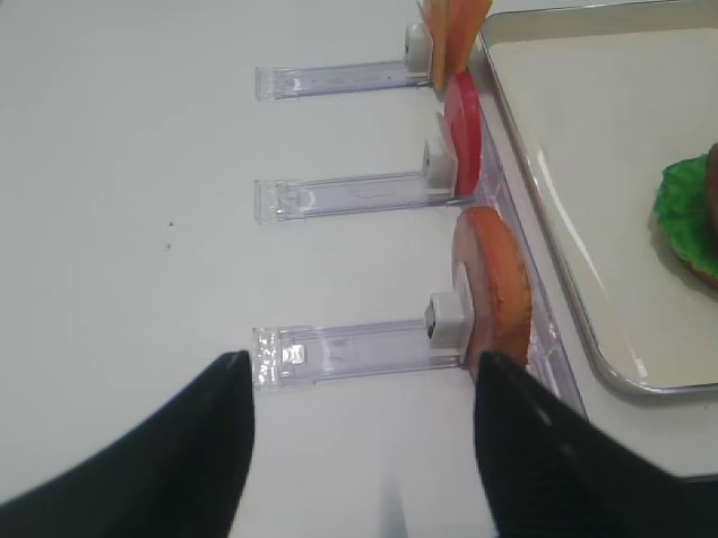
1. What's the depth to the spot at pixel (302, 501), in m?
Somewhere near 0.302 m.
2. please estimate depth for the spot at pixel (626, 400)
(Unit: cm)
31.4 cm or so.
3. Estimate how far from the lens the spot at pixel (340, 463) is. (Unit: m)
The spot at pixel (340, 463) sits about 0.312 m away.
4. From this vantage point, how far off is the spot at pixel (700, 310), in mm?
It's roughly 342 mm from the lens.
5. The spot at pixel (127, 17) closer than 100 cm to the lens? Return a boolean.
true
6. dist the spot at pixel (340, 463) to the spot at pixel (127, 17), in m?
It comes to 0.516 m.
